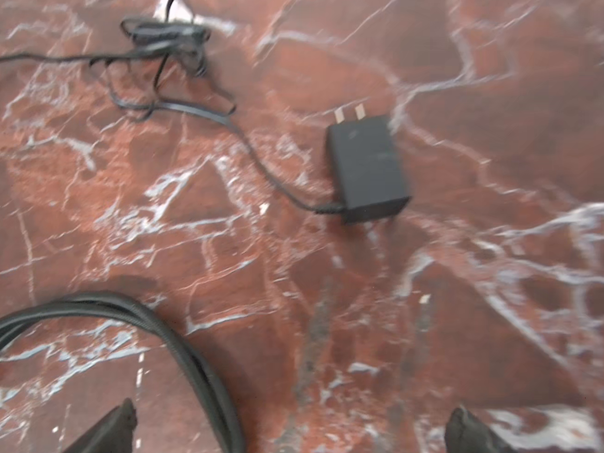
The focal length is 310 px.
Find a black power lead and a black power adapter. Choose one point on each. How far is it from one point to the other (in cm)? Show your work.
Black power lead: at (164, 40), depth ≈ 20.5 cm
Black power adapter: at (368, 175), depth ≈ 16.6 cm
Offset in the image plane ≈ 15.3 cm
Depth offset = 20.5 - 16.6 = 3.9 cm
Straight-line distance = √(offset in the image plane² + depth offset²) = √(15.3² + 3.9²) = 15.8 cm
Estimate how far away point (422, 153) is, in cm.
19.7
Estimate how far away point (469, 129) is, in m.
0.201
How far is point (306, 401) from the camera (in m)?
0.159
